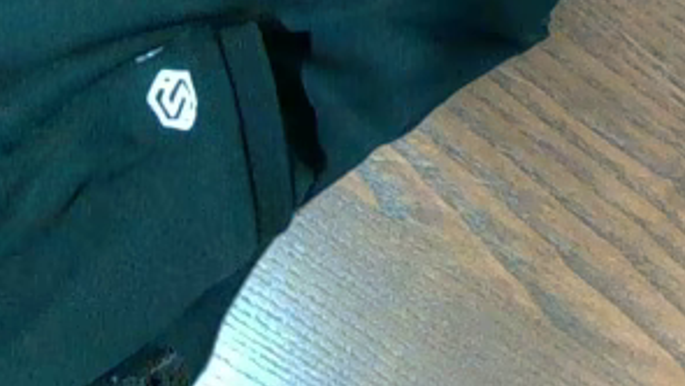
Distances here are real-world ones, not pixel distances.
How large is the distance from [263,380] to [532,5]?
164 mm

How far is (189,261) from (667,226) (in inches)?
6.89

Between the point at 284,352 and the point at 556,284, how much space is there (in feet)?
0.336

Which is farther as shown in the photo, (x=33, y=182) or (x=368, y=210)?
(x=368, y=210)

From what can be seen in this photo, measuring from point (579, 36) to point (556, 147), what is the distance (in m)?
0.044

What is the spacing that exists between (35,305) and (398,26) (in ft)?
0.486

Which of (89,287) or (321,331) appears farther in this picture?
(321,331)

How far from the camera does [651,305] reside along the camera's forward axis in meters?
0.281

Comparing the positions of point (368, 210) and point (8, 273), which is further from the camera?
point (368, 210)

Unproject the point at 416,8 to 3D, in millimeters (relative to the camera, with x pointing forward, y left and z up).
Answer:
(262, -27, 66)

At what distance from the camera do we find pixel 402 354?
0.281 metres

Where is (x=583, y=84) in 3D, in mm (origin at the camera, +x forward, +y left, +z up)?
(276, -92, 41)

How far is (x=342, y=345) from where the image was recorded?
0.923 ft

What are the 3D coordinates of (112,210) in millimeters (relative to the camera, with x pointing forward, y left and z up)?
(250, 71, -5)

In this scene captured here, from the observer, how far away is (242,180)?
9.56 inches

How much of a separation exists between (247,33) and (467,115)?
8.7cm

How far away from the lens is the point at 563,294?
28.0 cm

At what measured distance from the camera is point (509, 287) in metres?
0.280

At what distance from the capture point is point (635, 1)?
0.275m

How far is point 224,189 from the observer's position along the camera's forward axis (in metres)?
0.244

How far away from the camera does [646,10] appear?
0.902 feet
